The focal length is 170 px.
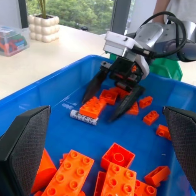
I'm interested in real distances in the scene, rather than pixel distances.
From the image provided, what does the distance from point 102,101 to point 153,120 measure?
93mm

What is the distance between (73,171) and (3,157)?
13.9 cm

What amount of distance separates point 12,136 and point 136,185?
6.38 inches

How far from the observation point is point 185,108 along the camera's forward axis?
0.306m

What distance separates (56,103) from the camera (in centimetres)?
29.1

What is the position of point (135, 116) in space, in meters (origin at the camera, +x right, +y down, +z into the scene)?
(0.066, 0.034, 0.293)

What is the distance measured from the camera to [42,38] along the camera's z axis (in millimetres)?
582

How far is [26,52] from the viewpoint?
495mm

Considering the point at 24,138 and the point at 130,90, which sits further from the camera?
the point at 130,90

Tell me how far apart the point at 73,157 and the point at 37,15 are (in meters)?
0.554

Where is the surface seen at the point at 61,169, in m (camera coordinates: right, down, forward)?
(-0.040, 0.079, 0.177)

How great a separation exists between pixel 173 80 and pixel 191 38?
77mm

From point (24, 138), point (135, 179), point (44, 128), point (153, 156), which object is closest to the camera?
point (24, 138)

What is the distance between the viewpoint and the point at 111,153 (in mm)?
210

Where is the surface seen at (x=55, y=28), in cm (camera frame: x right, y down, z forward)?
(-15.7, -25.8, 60.3)

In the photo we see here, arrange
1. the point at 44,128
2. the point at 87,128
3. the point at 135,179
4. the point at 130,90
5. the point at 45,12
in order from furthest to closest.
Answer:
the point at 45,12 > the point at 130,90 > the point at 87,128 > the point at 135,179 > the point at 44,128

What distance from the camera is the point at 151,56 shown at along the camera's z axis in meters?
0.228

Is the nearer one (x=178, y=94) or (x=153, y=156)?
(x=153, y=156)

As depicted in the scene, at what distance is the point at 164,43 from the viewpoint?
0.277m

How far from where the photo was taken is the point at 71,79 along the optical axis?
0.312 meters

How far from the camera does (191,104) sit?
281mm

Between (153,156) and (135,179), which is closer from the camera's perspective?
(135,179)

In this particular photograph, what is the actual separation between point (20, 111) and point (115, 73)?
15.9 centimetres
